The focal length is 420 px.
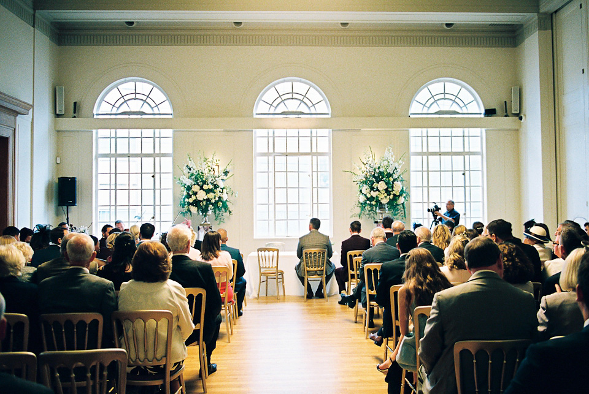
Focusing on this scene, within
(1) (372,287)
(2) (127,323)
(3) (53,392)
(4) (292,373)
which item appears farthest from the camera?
(1) (372,287)

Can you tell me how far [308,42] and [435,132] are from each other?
12.2 feet

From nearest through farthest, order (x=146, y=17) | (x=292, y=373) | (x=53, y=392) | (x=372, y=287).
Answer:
1. (x=53, y=392)
2. (x=292, y=373)
3. (x=372, y=287)
4. (x=146, y=17)

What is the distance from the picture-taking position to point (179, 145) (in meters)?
9.51

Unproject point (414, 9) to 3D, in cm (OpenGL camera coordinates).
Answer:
(244, 382, -859)

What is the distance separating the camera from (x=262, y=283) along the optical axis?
7684mm

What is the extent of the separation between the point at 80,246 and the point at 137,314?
0.63 m

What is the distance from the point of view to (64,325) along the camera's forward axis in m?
2.49

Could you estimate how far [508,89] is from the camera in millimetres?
9844

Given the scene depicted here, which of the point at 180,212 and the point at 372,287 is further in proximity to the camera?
the point at 180,212

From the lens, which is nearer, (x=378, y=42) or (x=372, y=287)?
(x=372, y=287)

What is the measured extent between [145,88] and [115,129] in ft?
3.87

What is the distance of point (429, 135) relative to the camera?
1010 cm

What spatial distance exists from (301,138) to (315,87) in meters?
1.21

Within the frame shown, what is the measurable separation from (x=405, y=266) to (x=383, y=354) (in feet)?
5.63

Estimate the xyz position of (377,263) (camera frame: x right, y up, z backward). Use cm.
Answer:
(100, -80, -509)

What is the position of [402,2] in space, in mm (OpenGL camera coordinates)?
(2204, 3959, -8578)

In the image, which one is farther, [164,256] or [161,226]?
[161,226]

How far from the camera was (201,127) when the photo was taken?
30.8 ft

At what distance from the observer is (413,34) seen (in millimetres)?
9664

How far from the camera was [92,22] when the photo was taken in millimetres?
9172

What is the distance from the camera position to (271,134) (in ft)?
32.8

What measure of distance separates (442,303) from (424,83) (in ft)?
28.0
